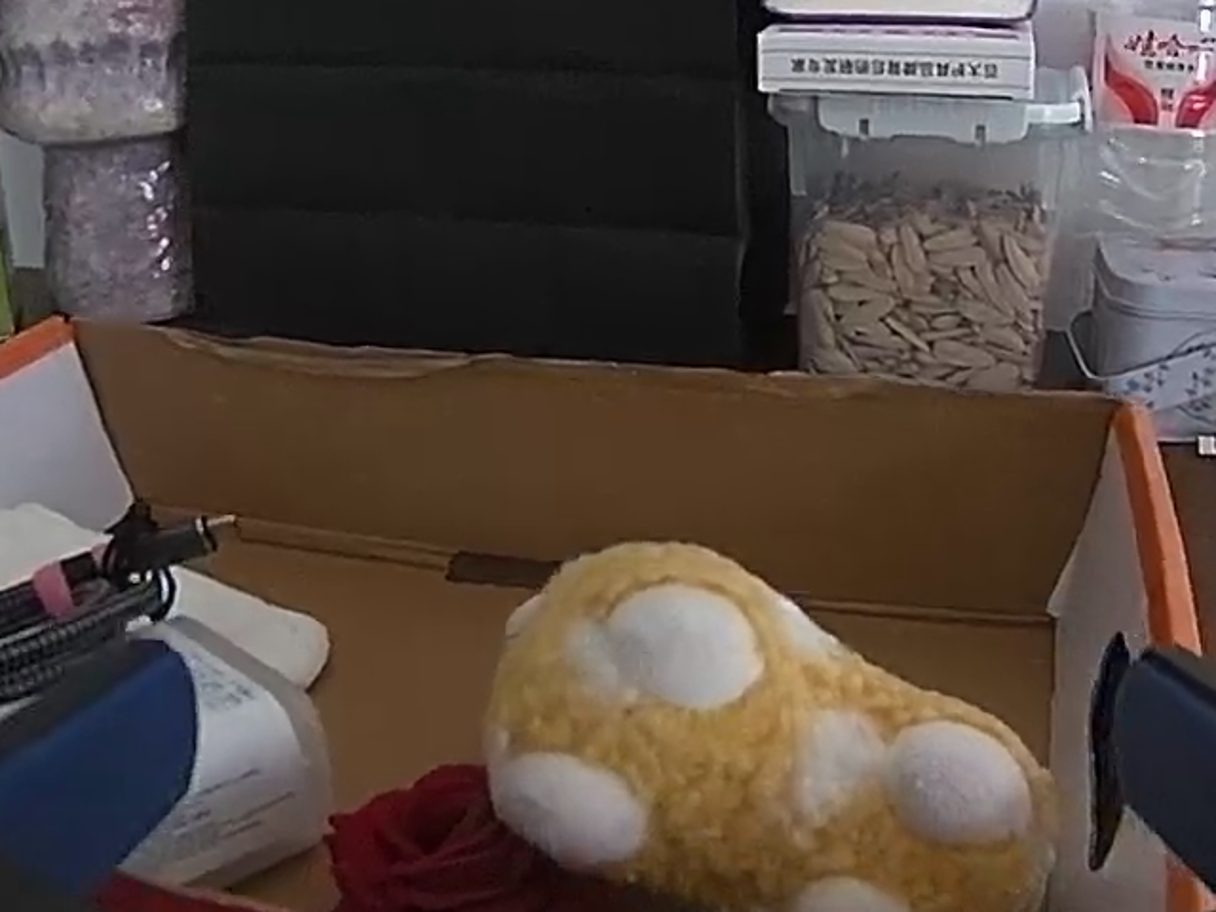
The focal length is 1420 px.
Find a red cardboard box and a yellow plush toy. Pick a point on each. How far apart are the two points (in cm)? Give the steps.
Red cardboard box: at (979, 540), depth ≈ 37.7 cm
Yellow plush toy: at (683, 738), depth ≈ 21.8 cm
Offset in the image plane ≈ 8.4 cm
Depth offset = 37.7 - 21.8 = 15.9 cm
Distance = sqrt(offset in the image plane^2 + depth offset^2) = sqrt(8.4^2 + 15.9^2) = 18.0 cm
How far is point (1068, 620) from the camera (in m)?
0.36
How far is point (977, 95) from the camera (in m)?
0.48
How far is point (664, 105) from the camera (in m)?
0.54
